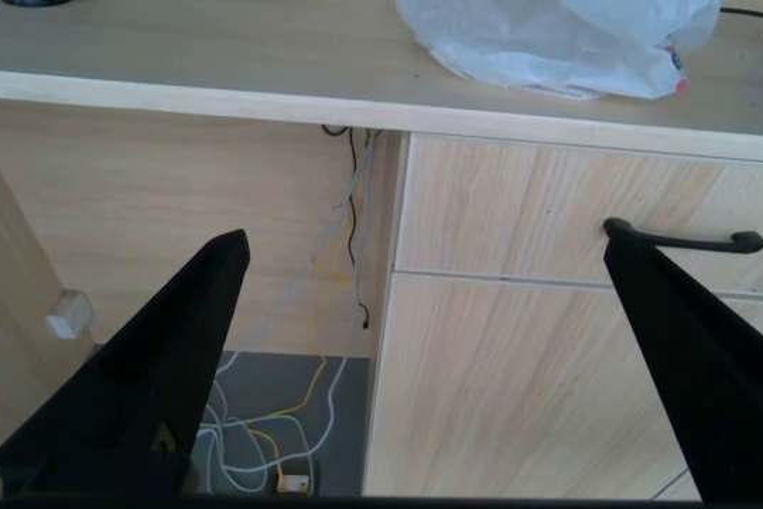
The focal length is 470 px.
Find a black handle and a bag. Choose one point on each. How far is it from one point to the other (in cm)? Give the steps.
Black handle: at (750, 242), depth: about 35.7 cm
Bag: at (571, 48), depth: about 31.2 cm
Offset in the image plane: about 20.3 cm
Depth offset = 35.7 - 31.2 = 4.5 cm
Distance = sqrt(offset in the image plane^2 + depth offset^2) = sqrt(20.3^2 + 4.5^2) = 20.8 cm
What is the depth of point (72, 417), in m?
0.069
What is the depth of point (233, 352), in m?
1.252
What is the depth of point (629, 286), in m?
0.121
